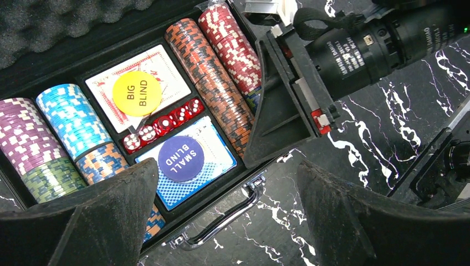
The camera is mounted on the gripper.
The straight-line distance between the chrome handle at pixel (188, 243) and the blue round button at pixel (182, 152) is 104mm.
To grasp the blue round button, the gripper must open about 47mm.
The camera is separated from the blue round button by 249mm.
